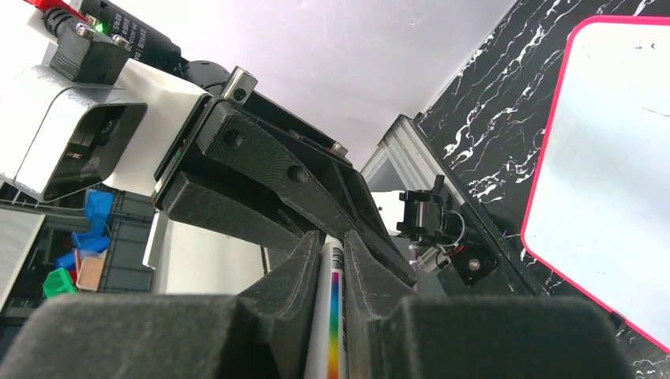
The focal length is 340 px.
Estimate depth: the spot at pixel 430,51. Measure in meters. Somewhere near 0.712 meters.
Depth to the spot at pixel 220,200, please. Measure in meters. 0.157 meters from the camera.
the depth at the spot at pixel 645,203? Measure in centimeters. The depth is 32.8 centimeters.
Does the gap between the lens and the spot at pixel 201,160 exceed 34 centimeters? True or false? False
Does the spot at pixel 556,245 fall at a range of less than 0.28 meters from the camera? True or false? False
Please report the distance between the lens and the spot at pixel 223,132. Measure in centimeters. About 14.2 centimeters from the camera.
